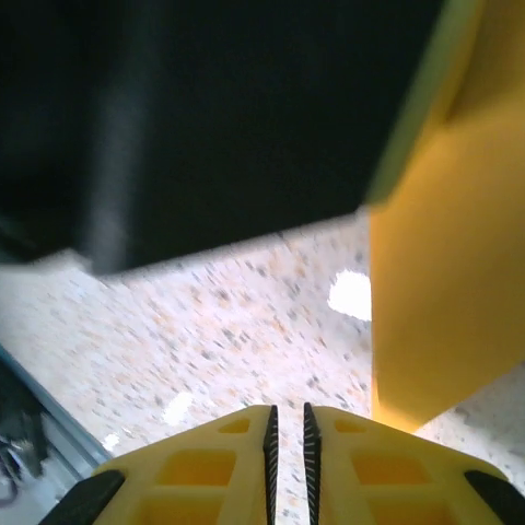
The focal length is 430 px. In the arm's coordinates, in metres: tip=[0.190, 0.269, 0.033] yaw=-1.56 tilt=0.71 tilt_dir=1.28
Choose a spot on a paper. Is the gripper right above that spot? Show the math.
Paper: pixel (513, 219)
Spot straight below the gripper: (357, 375)
Error right in the picture ~ 0.033 m
Error up in the picture ~ 0.046 m
Picture right, in the arm's axes = (cos(yaw), sin(yaw)) = (cos(-1.56), sin(-1.56)) = (0.011, -1.000)
Picture up, in the arm's axes = (-sin(yaw), cos(yaw)) = (1.000, 0.011)
Move = error right * picture right + error up * picture up = 0.033 * (0.011, -1.000) + 0.046 * (1.000, 0.011) = (0.046, -0.032) m
Goal = tip + move = (0.190, 0.269) + (0.046, -0.032) = (0.236, 0.237) m
Length of the move = sqrt(0.046**2 + (-0.032)**2) = 0.056 m
Lined up (within 0.02 m)? 0.056 >= 0.02, so no
